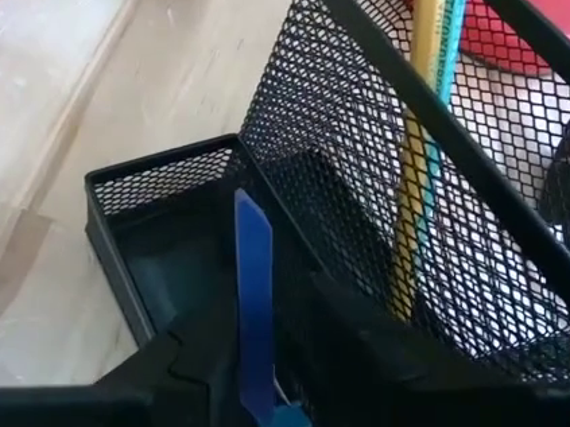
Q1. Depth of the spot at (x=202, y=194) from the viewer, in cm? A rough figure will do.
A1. 16 cm

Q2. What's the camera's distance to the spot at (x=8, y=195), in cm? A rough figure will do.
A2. 14 cm

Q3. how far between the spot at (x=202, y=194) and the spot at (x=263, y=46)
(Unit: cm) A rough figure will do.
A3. 10 cm

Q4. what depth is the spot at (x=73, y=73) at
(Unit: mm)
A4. 175 mm

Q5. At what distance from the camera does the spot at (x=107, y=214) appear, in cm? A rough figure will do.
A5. 14 cm

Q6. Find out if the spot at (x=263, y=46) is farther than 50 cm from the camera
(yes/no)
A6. no

